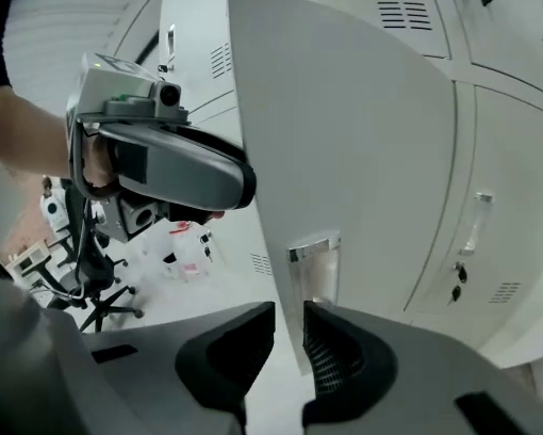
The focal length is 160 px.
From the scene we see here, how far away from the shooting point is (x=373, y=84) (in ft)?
0.501

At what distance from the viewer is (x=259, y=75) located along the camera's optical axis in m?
0.216

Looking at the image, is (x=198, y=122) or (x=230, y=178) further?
(x=198, y=122)

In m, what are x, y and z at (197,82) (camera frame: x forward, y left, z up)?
(0.277, 0.163, 0.287)

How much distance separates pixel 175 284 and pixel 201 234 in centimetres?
123.4

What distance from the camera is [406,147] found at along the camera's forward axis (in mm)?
166

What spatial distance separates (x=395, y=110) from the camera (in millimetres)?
153

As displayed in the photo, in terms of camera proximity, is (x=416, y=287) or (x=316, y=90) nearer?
(x=316, y=90)

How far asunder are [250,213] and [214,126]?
200mm

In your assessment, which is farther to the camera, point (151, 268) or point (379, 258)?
point (151, 268)

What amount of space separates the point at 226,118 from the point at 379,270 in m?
0.416

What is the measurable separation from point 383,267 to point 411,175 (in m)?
0.174

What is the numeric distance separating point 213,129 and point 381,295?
0.506m

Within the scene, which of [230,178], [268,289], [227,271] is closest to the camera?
[230,178]

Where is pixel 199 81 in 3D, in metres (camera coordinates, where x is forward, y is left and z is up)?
(0.273, 0.157, 0.286)

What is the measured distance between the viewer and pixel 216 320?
0.069 meters

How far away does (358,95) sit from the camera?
169mm

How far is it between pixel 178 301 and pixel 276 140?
1.413 meters

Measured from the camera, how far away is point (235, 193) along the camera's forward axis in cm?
8.2

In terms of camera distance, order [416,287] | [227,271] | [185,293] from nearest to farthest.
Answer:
[416,287], [227,271], [185,293]

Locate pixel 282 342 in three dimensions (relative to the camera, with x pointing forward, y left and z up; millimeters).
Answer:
(630, -41, -578)

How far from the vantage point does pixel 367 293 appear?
0.298m

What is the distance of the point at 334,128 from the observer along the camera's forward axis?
0.669ft
